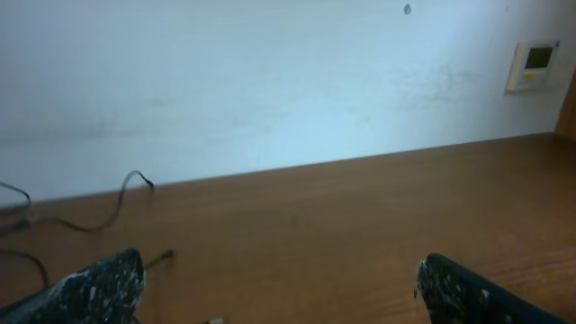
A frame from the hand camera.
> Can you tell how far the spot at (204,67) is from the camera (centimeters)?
55.7 centimeters
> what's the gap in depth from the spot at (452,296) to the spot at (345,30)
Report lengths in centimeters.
52.0 centimeters
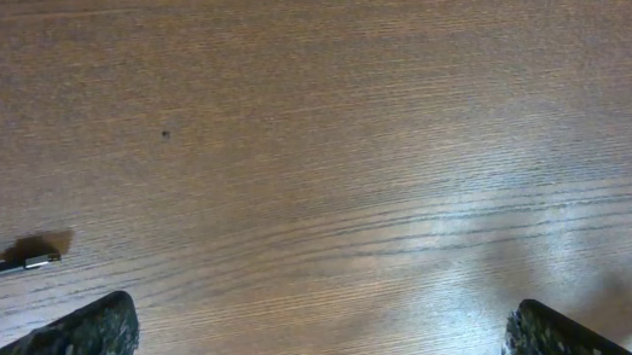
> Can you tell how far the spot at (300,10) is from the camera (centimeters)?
21.0 centimeters
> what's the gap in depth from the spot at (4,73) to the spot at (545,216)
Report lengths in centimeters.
5.1 centimeters
